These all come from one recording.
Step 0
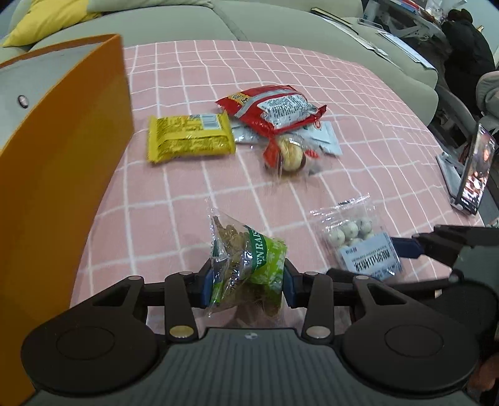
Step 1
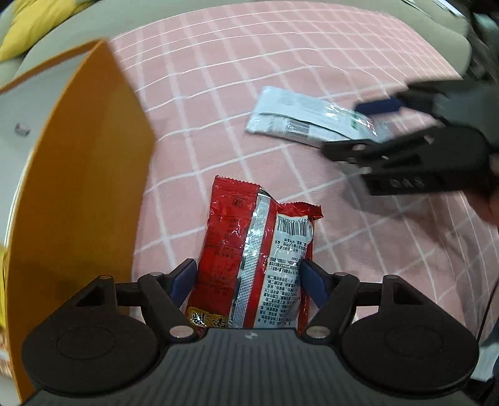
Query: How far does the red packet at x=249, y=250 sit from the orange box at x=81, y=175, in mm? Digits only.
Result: 101
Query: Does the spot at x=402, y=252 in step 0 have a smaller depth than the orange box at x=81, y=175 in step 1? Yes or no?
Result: No.
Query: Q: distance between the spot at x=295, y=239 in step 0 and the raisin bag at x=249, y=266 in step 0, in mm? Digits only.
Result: 84
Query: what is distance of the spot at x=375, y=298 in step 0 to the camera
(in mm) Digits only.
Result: 79
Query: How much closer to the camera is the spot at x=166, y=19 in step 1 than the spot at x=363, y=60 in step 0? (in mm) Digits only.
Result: 295
